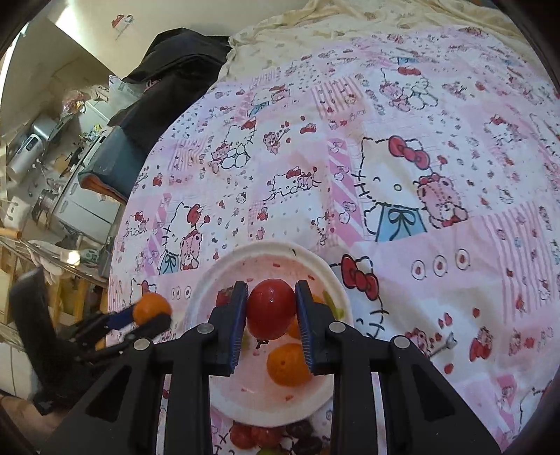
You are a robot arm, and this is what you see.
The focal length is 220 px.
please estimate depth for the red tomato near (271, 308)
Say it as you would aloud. four inches
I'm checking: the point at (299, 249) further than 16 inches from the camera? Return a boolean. false
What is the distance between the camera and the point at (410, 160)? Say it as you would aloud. eight inches
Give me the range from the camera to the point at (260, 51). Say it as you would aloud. twenty-seven inches
